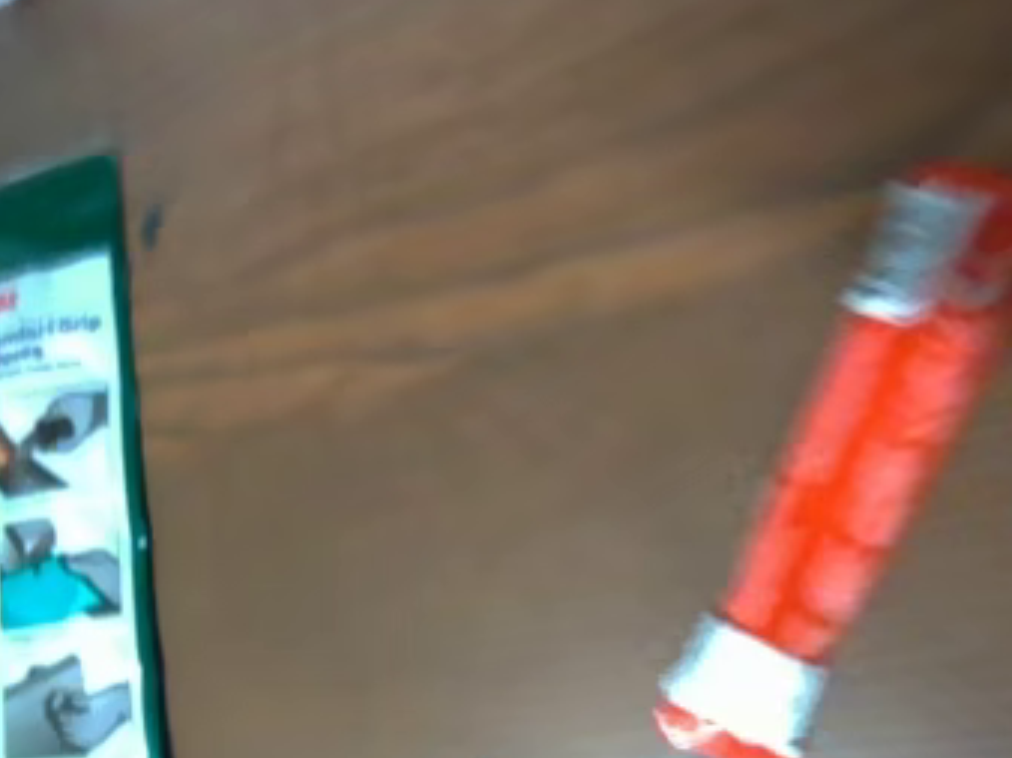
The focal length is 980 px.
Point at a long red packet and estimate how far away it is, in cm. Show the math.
Position in the image: (974, 223)
Edge pixels: (702, 753), (999, 174)
Span in pixels = √((999 - 702)² + (753 - 174)²) = 651 px
Actual span ≈ 15.8 cm
Depth = focal length · actual span / span in pixels = 980 · 15.8 / 651 = 23.8 cm
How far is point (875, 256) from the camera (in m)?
0.238
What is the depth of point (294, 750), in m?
0.312
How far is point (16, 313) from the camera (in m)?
0.361
